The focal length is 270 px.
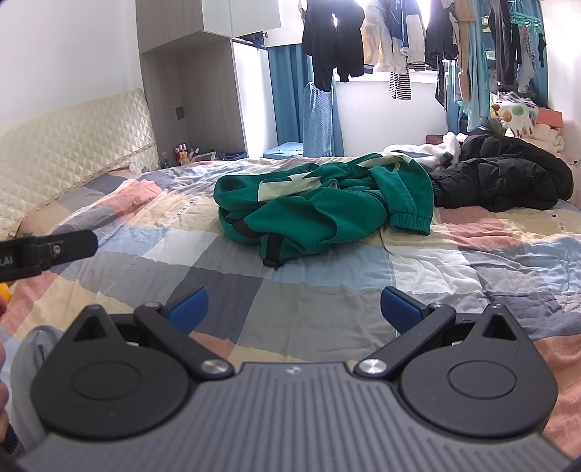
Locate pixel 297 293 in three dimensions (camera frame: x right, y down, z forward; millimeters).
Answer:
(7, 124, 481)

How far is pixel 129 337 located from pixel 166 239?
2.262ft

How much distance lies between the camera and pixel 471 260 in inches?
17.93

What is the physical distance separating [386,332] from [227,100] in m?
1.778

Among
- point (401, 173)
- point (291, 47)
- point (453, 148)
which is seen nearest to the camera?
point (401, 173)

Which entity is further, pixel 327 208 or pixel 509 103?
pixel 509 103

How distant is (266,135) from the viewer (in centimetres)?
223.6

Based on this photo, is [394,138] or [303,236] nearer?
[303,236]

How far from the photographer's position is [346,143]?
8.431ft

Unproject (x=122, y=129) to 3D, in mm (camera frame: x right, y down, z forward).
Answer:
(-927, -521, 1169)

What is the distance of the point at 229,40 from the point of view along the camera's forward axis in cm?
146.2

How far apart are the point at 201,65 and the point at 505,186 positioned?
6.200 ft

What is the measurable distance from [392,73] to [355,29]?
69.5 centimetres

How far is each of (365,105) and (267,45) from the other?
1.115 metres

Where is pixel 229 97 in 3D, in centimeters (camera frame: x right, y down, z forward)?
(-44.7, -88.5, 167.0)

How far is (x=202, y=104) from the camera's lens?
1.709 meters

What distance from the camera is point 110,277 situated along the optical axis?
0.540m

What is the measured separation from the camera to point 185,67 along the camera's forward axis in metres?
1.579

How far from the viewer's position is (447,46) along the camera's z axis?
1.170 meters

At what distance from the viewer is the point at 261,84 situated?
6.863 ft

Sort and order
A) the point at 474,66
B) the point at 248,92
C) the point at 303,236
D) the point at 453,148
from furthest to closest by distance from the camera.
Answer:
the point at 248,92 → the point at 474,66 → the point at 453,148 → the point at 303,236

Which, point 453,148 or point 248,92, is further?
point 248,92

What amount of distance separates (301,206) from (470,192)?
1.584 feet
